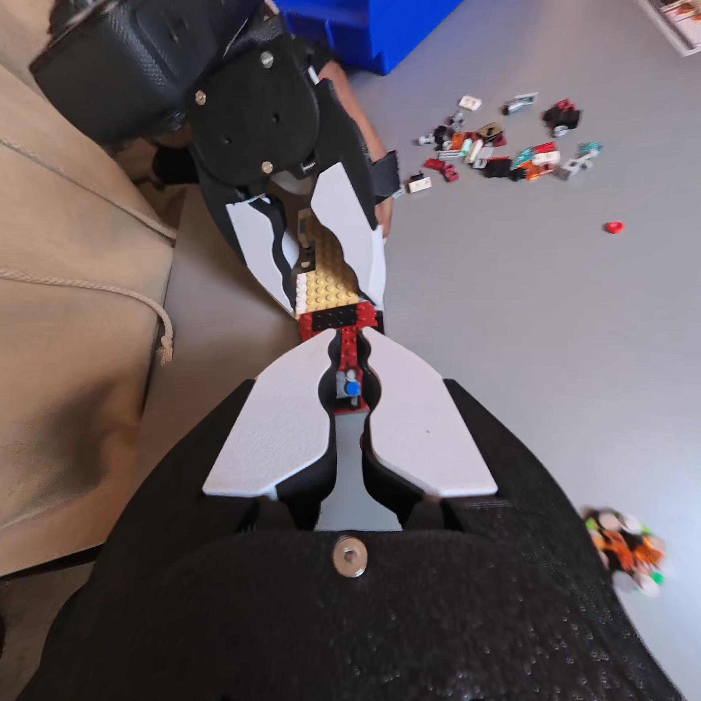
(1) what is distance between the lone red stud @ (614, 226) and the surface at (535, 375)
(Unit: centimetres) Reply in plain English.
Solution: They're about 11.5 centimeters apart.
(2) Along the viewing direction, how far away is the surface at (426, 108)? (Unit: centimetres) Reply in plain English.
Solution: Somewhere near 28.2 centimeters.
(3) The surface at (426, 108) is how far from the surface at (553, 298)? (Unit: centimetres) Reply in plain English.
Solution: Best guess: 22.5 centimeters.
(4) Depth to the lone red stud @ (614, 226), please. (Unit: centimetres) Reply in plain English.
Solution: Estimated at 19.3 centimeters.
